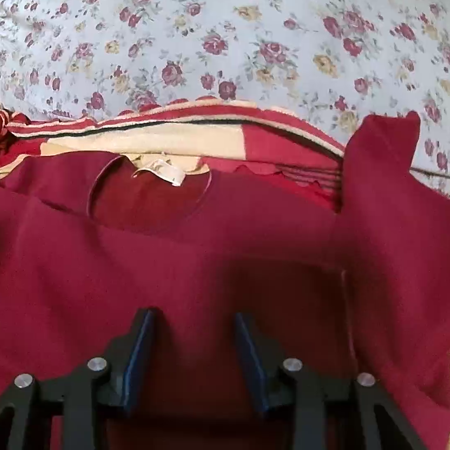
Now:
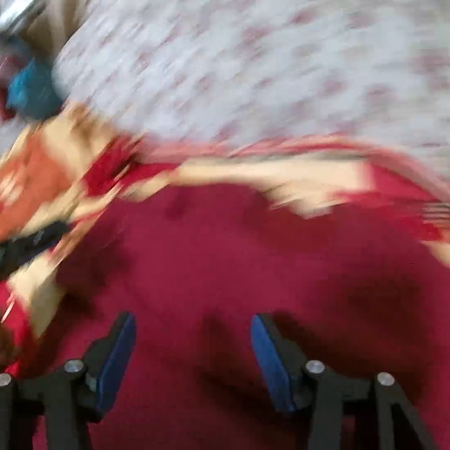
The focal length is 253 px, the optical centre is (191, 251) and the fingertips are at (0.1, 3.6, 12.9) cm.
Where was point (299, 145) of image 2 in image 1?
[169, 111]
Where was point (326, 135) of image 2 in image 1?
[198, 99]
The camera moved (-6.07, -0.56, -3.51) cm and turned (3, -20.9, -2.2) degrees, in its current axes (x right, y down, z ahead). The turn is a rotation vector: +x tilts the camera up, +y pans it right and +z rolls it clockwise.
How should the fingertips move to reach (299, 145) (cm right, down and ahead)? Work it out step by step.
In image 1: (169, 111)
Lens distortion: too large to triangulate
Estimated depth ≈ 27.8 cm
Right of the camera ≈ 13.6 cm
Down from the camera ≈ -13.3 cm
Offset = (right, down, depth) - fingertips = (13.6, -13.3, 27.8) - (0.1, 3.6, 12.9) = (13.5, -16.9, 14.9) cm
Between the fingers? no
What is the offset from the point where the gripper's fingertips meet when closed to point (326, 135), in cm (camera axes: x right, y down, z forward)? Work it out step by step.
In image 1: (198, 99)
Lens distortion: too large to triangulate
Estimated depth ≈ 25.2 cm
Right of the camera ≈ 16.4 cm
Down from the camera ≈ -14.0 cm
Offset = (right, down, depth) - fingertips = (16.4, -14.0, 25.2) - (0.1, 3.6, 12.9) = (16.3, -17.6, 12.3) cm
Between the fingers? no
